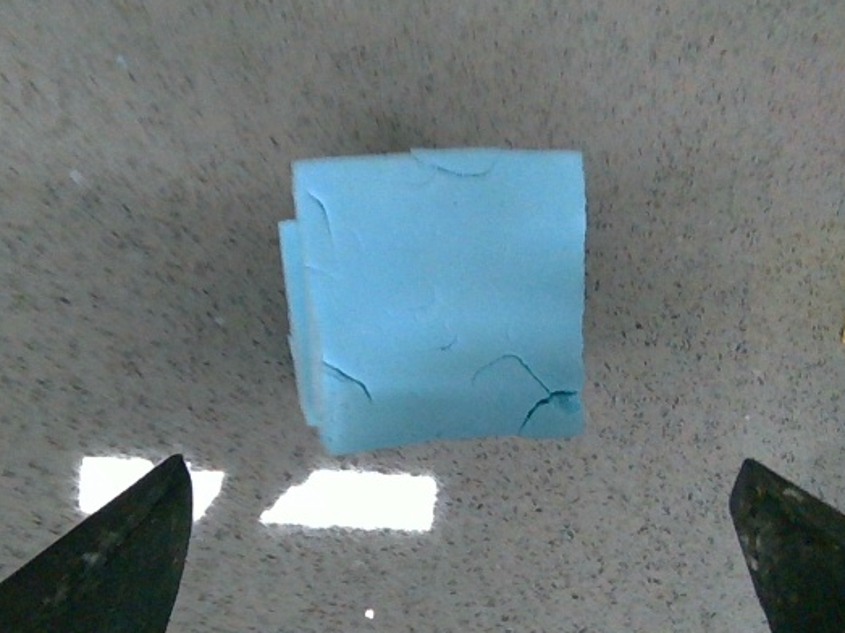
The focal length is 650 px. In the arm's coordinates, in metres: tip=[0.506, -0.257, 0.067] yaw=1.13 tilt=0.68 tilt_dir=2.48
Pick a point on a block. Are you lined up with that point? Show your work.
Block: pixel (435, 260)
Going straight down, the gripper lands at: (346, 463)
Error right in the picture ≈ 0.002 m
Error up in the picture ≈ 0.043 m
Picture right, in the arm's axes = (cos(yaw), sin(yaw)) = (cos(1.13), sin(1.13)) = (0.427, 0.904)
Picture up, in the arm's axes = (-sin(yaw), cos(yaw)) = (-0.904, 0.427)
Move = error right · picture right + error up · picture up = 0.002 · (0.427, 0.904) + 0.043 · (-0.904, 0.427) = (-0.038, 0.020) m
Target = tip + move = (0.506, -0.257) + (-0.038, 0.020) = (0.468, -0.237) m
Distance to move = √((-0.038)² + 0.020²) = 0.043 m
Lined up (within 0.02 m)? 0.043 ≥ 0.02, so no
